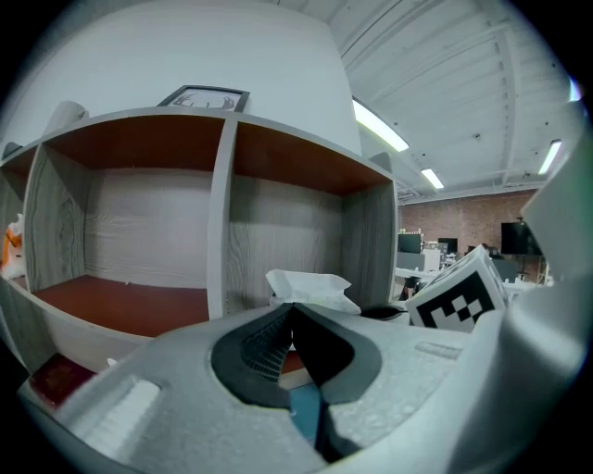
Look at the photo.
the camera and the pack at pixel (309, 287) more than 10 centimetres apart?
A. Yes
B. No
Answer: A
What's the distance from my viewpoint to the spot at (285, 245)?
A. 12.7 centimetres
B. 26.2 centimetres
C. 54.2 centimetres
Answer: B
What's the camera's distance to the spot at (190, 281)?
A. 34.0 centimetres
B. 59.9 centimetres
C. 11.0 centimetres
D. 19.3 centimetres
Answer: D
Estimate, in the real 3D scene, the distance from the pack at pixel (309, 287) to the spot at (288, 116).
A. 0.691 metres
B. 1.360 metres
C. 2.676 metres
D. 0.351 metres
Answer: D
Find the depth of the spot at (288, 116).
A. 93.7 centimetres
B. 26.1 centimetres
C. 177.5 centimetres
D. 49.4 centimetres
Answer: B
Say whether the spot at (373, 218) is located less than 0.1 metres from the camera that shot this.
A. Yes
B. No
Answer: B
